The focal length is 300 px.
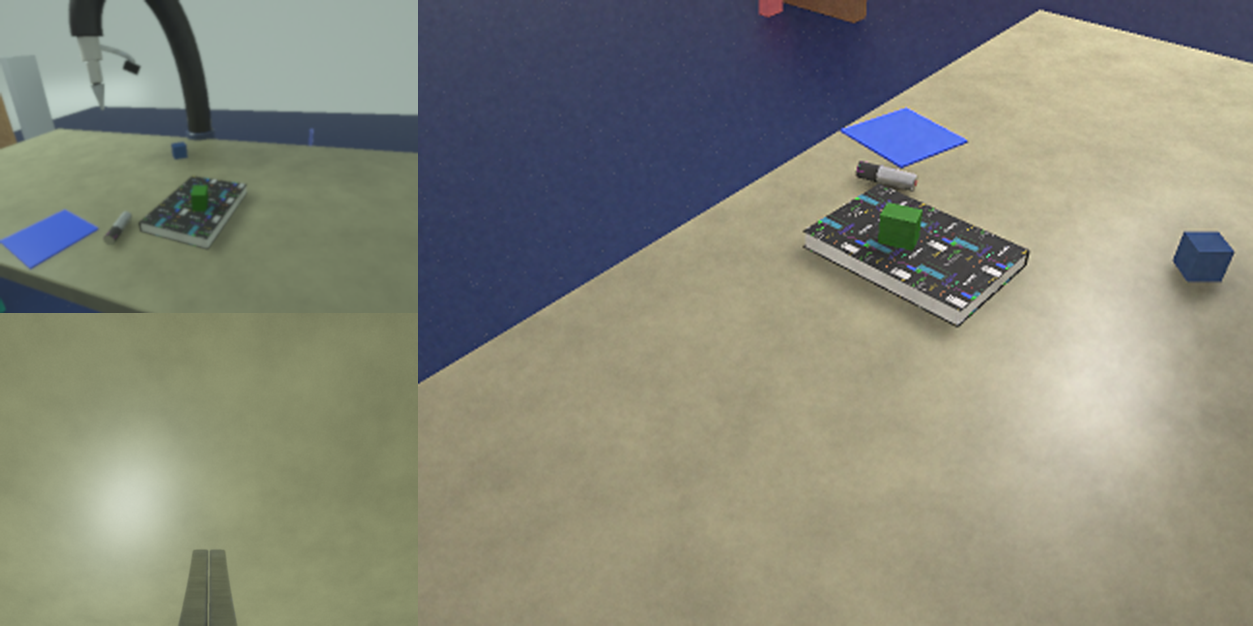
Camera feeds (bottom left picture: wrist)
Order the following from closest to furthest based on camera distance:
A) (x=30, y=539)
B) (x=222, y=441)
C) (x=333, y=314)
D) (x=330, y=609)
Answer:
1. (x=333, y=314)
2. (x=222, y=441)
3. (x=30, y=539)
4. (x=330, y=609)

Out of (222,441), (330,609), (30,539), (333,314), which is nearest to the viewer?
(333,314)

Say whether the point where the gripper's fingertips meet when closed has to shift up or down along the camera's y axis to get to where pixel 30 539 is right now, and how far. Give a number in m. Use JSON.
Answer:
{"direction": "down", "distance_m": 0.030}

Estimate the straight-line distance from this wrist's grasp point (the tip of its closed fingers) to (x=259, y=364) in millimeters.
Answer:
139

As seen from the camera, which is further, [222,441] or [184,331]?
[222,441]

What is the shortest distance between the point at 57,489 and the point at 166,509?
0.290 ft

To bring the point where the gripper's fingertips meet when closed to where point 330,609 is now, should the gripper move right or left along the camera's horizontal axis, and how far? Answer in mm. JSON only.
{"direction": "right", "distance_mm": 131}

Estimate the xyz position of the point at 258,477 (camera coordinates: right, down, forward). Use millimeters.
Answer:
(40, 7, 245)

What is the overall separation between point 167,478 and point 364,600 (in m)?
0.251

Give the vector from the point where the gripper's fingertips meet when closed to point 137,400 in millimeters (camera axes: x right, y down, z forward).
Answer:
(-50, -80, 96)

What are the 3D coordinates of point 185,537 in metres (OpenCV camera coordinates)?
(-0.021, 0.061, 0.272)

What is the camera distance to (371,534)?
0.278 m

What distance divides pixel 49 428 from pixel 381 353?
0.776 feet

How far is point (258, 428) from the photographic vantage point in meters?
0.225

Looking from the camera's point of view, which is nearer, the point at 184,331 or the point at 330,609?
the point at 184,331

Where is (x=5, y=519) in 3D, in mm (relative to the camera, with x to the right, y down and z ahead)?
(-171, 42, 256)

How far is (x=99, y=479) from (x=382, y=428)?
0.222 m

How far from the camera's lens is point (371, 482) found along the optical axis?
25.1 cm

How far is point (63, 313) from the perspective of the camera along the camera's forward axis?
185 mm

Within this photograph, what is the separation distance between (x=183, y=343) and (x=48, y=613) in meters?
0.301

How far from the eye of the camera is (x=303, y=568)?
0.296 meters

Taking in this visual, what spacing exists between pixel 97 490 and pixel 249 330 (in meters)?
0.166

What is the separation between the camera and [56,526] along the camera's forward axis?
262 millimetres

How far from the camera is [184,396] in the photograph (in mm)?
212

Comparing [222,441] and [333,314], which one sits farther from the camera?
[222,441]

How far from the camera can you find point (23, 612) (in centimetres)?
31.2

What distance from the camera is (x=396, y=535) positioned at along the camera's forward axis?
0.279 meters
